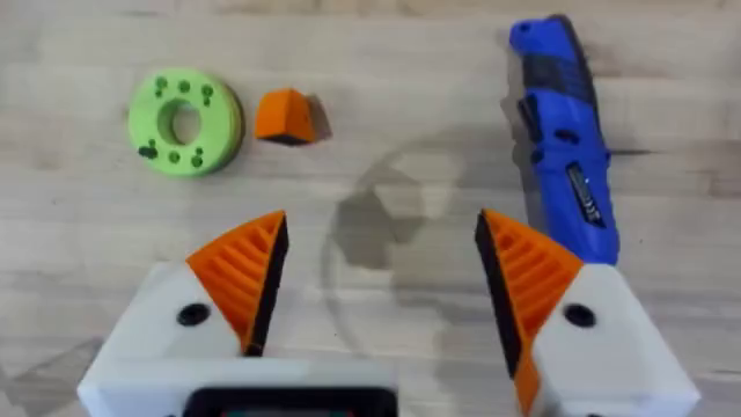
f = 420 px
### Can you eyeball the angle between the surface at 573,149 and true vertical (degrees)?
81°

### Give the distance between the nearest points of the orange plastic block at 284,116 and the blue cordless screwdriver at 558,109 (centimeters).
15.4 centimeters

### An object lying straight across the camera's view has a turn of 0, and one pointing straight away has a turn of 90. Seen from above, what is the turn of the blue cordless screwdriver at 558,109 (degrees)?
77°

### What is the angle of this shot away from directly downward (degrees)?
7°

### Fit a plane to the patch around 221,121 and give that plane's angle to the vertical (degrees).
88°

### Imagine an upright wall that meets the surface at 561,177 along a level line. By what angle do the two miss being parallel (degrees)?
63°

